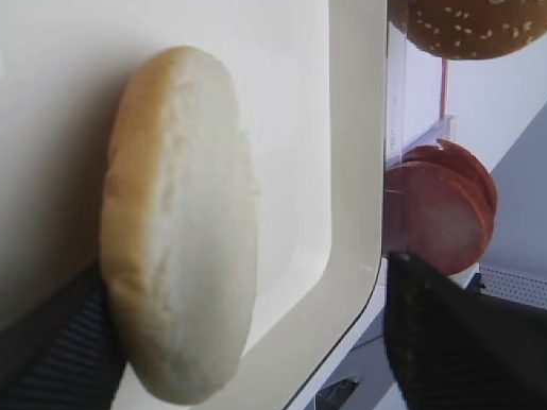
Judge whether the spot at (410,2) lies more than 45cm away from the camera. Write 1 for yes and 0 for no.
0

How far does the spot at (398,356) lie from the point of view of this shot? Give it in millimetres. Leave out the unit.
113

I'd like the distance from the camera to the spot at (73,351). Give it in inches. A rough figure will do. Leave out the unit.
3

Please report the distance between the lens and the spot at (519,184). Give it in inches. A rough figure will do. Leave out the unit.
61

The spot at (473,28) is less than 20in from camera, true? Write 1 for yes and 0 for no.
1

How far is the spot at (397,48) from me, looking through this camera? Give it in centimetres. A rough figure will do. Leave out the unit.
24

